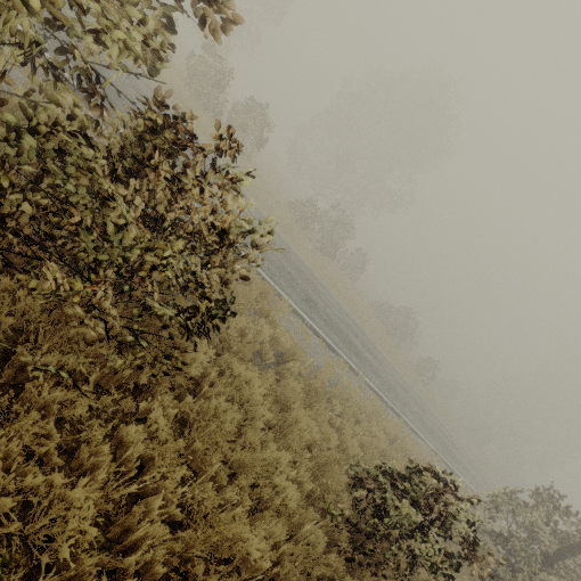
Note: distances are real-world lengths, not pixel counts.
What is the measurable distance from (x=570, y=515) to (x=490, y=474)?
112 ft

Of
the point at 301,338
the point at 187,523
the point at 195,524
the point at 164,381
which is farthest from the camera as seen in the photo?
the point at 301,338

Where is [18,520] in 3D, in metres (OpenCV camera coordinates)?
(-1.91, 1.62, 2.40)

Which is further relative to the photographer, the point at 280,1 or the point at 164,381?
the point at 280,1

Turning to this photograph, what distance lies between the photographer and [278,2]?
3362 centimetres

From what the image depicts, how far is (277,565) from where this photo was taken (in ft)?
13.2

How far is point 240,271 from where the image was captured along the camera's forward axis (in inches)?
107

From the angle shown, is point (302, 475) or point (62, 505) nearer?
point (62, 505)

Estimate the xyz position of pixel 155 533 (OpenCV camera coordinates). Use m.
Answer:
(-1.08, 1.96, 2.76)

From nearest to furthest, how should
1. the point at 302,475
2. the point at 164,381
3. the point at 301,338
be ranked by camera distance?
the point at 164,381
the point at 302,475
the point at 301,338

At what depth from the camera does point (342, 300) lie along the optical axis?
23.2 m

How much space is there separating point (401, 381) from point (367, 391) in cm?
905

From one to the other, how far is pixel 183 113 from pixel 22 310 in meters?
2.50

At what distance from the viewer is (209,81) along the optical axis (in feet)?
63.5

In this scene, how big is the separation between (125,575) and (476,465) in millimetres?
34305

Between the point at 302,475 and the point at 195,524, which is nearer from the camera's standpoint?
the point at 195,524

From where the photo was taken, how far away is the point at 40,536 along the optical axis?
233 cm

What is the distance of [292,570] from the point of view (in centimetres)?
394
